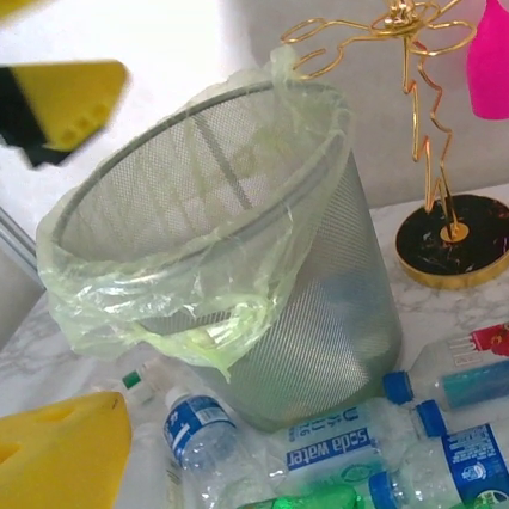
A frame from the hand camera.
[request] Where is the green bottle near <329, 503> vertically relative to where my hand is pointing, in the wrist camera image?
A. down 11 inches B. up 11 inches
[reply] A. down 11 inches
[request] Suppose you drive the end effector forward by 5.8 inches. Would you still come up short of the green bottle near <329, 503>?
A. Yes B. No
[reply] A. Yes
